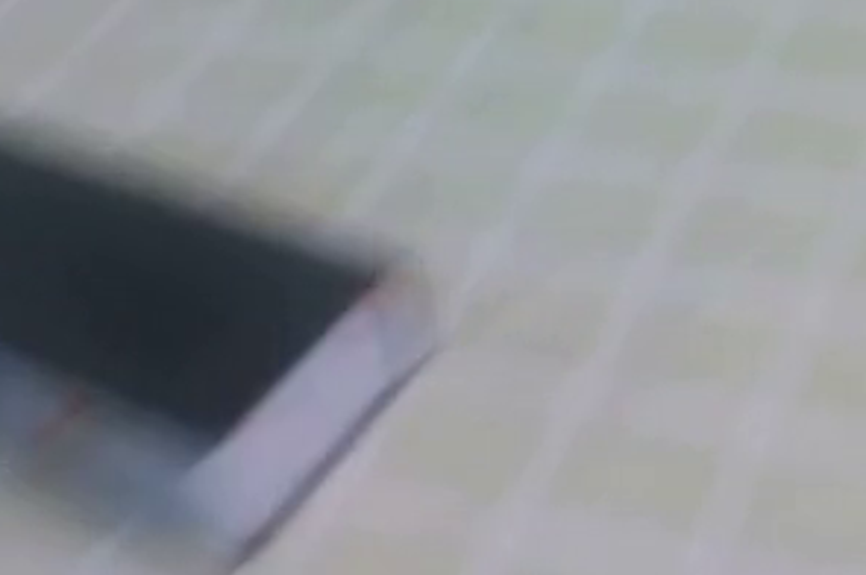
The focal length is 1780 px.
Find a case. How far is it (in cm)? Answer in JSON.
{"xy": [113, 306], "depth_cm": 45.8}
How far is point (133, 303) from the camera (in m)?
0.459
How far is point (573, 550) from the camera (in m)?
0.426
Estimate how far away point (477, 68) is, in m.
0.580
